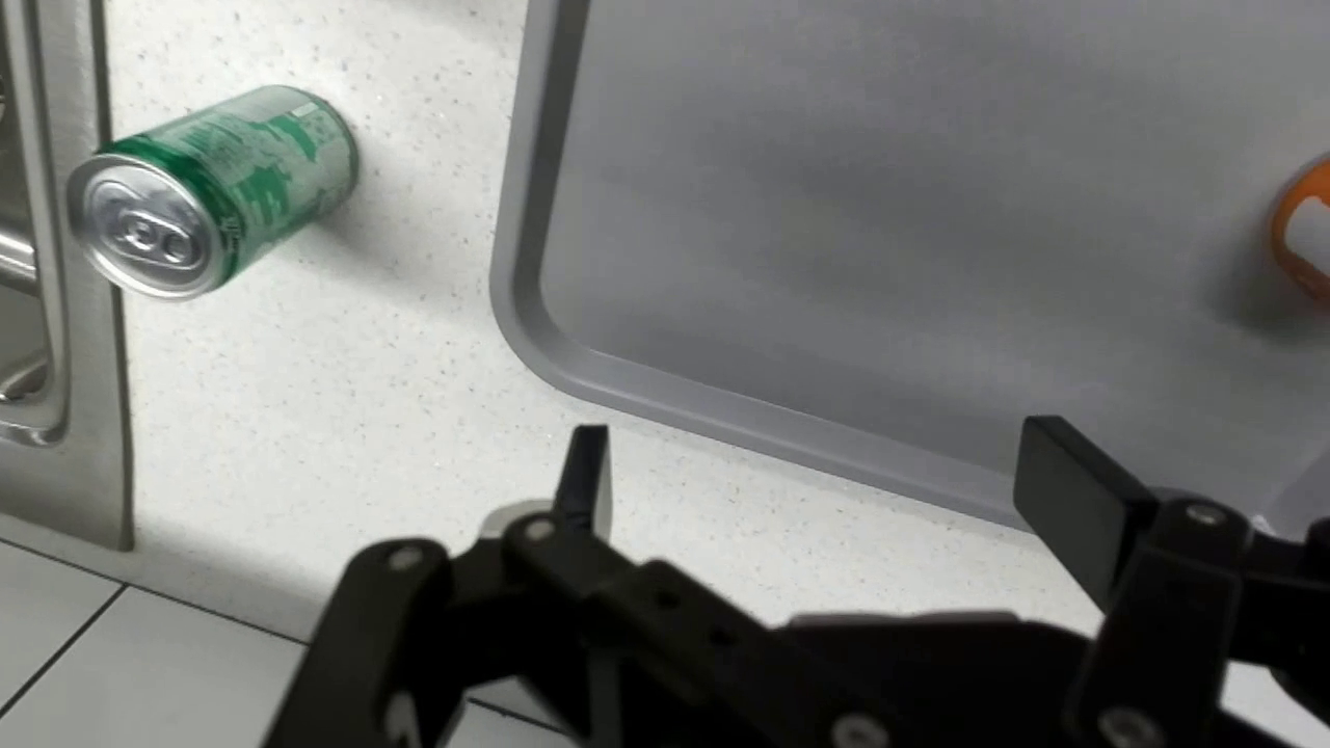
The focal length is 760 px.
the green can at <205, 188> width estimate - 5.8 cm
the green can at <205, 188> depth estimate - 25.6 cm
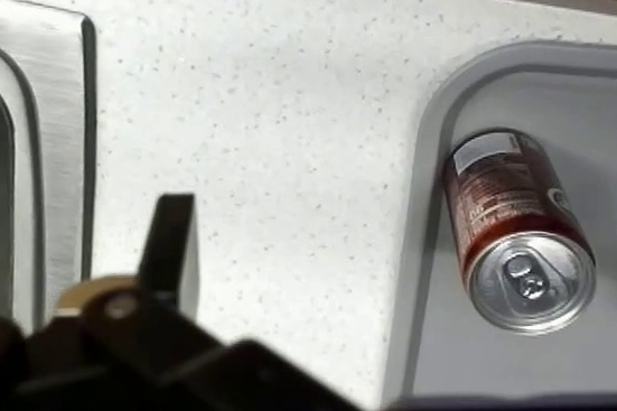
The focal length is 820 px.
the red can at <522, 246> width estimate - 5.5 cm
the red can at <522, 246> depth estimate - 35.0 cm
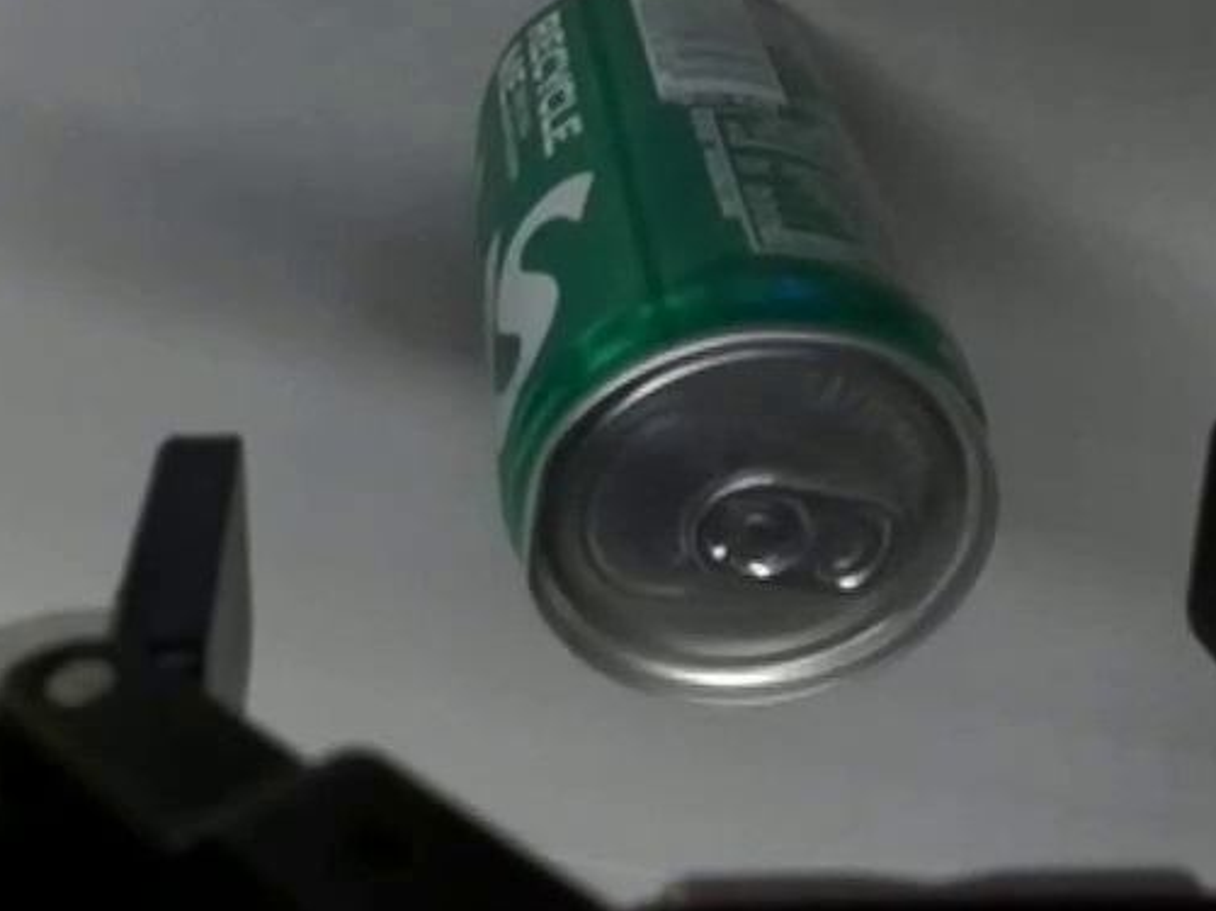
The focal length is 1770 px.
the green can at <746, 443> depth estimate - 19.6 cm
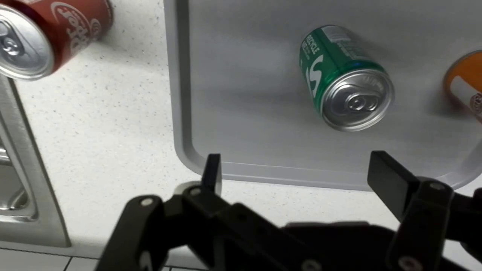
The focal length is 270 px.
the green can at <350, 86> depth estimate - 19.9 cm
